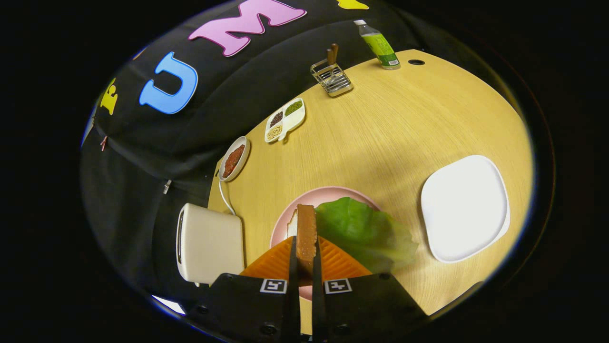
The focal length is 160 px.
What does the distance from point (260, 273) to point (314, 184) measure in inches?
9.02

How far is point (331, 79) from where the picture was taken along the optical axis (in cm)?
32.2

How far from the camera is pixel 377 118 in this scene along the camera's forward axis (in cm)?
26.5

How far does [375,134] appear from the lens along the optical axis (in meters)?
0.255

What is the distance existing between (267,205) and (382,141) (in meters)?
0.289

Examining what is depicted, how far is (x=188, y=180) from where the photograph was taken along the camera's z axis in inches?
32.17

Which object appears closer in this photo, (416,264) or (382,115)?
(416,264)

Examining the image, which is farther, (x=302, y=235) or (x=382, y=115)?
(x=382, y=115)

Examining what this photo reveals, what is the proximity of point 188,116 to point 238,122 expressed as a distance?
0.257 metres

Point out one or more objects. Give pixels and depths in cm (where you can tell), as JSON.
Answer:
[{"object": "white toaster", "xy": [209, 243], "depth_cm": 24.2}, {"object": "pink plate", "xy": [309, 197], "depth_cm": 26.7}, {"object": "white square tray", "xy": [463, 207]}, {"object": "leafy greens", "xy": [363, 231]}, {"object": "wire rack", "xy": [332, 77]}, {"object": "green bottle", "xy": [378, 45]}]

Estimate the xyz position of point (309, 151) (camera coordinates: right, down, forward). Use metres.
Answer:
(0.001, -0.068, 0.343)

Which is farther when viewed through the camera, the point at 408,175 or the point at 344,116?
the point at 344,116

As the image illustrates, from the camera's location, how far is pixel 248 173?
46.6cm

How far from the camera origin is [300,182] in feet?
1.046

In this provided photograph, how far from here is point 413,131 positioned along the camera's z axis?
209mm

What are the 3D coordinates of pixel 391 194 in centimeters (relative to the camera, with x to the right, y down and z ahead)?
(11.9, 2.8, 20.2)

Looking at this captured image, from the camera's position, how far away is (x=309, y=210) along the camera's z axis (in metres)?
0.146

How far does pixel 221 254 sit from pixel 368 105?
0.481 m
